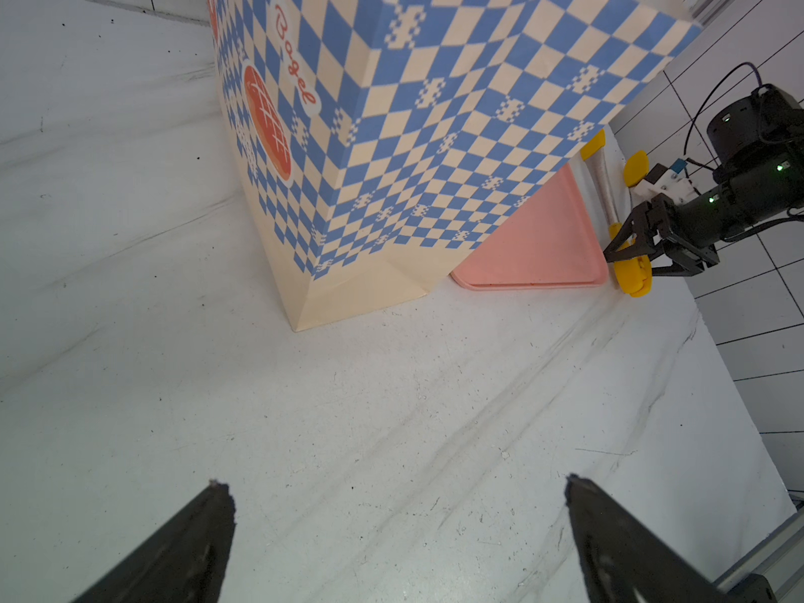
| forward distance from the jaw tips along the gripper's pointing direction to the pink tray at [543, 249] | 38.9 cm |
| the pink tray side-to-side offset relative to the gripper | 21.6 cm right |
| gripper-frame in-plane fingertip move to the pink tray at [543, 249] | 21.6 cm right; 6.3 cm down |
